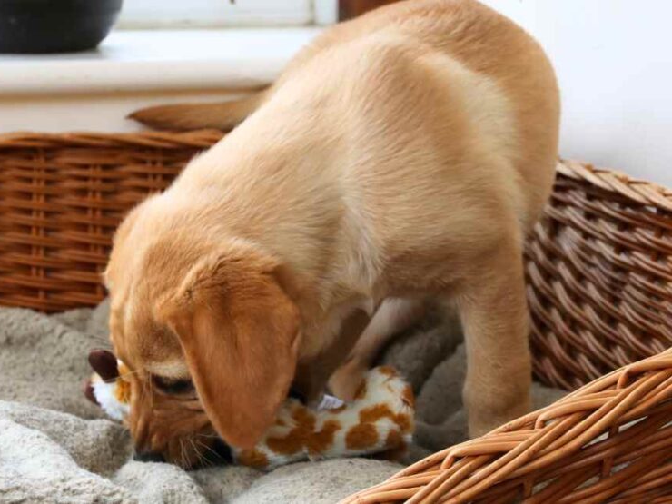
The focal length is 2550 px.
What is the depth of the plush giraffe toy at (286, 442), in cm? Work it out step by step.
Edges: (86, 395), (414, 416)
Real span ≈ 22.0 cm
Apparent span = sqrt((414 - 86)^2 + (416 - 395)^2) = 329 px
Depth = focal length * real span / apparent span = 2550 * 22.0 / 329 = 170.5 cm
